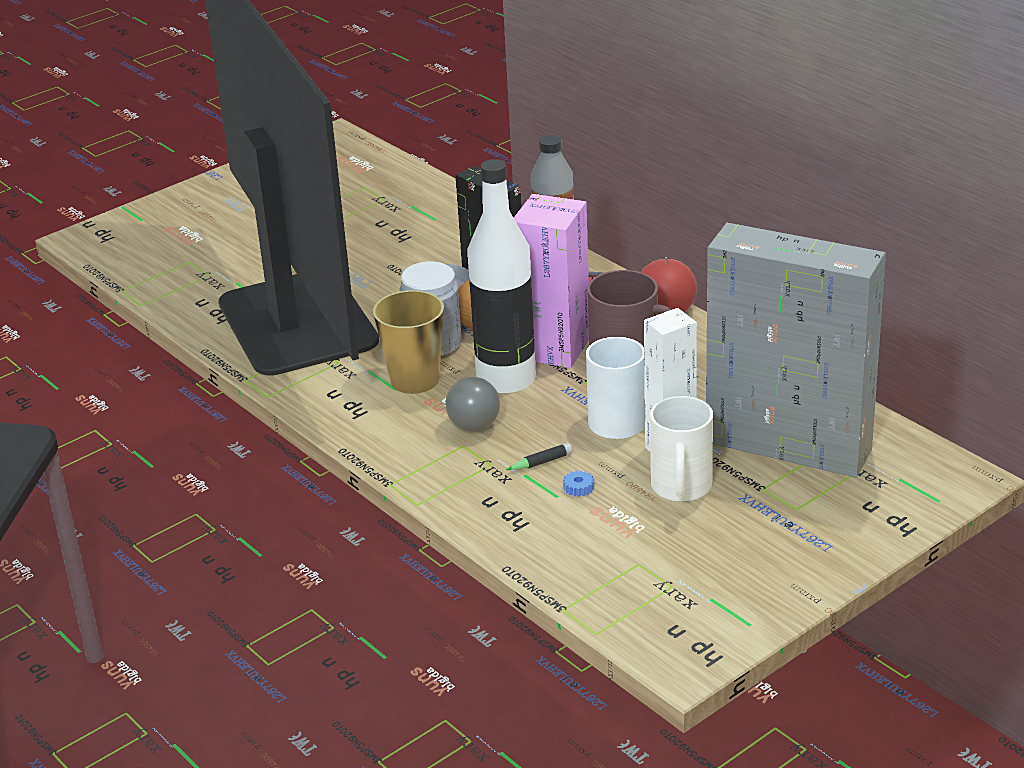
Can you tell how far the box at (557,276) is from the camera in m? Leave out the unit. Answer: 2.38
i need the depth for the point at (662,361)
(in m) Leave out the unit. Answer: 2.19
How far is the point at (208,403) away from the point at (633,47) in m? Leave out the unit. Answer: 1.28
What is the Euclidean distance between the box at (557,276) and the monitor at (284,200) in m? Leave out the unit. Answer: 0.36
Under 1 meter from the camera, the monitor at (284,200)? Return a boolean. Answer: False
